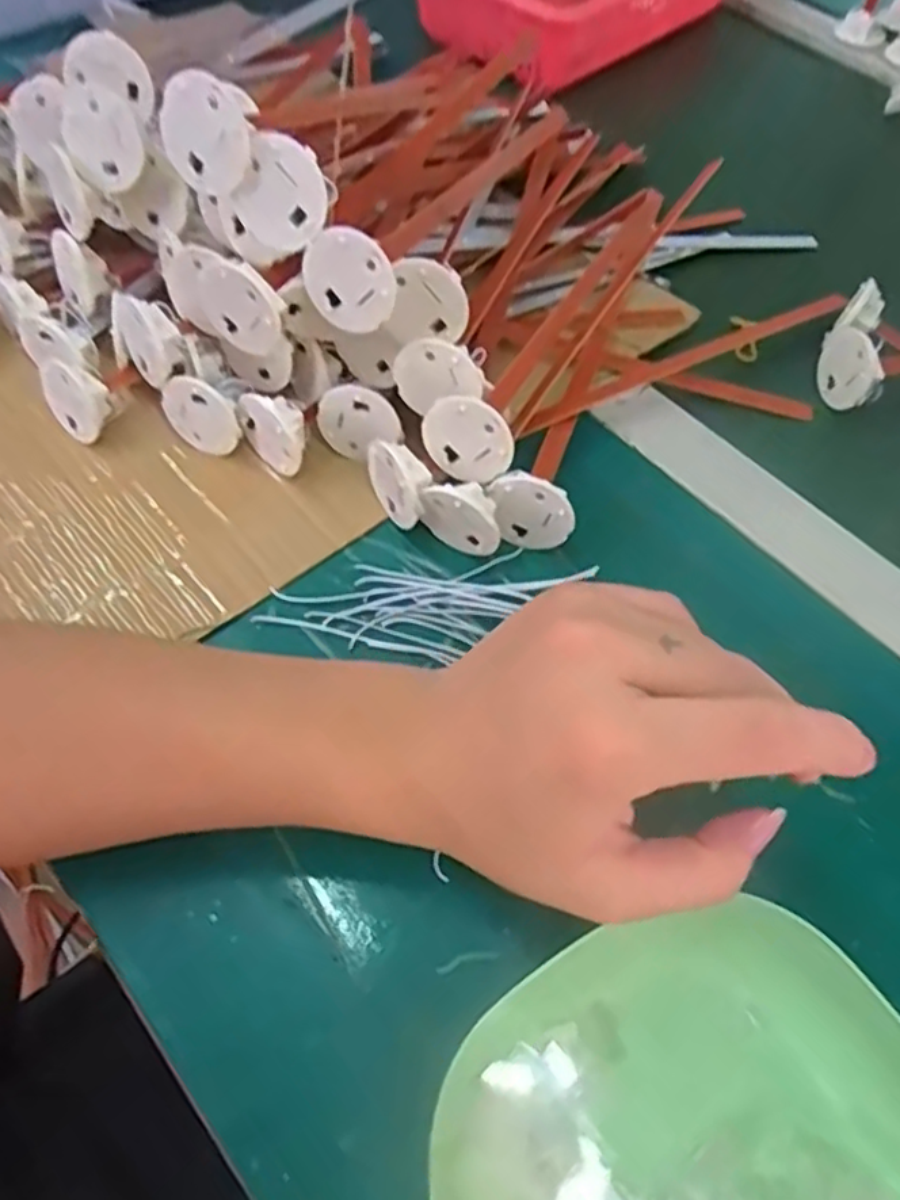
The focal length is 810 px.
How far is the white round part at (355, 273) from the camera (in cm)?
30.9
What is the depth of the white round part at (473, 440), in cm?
33.5
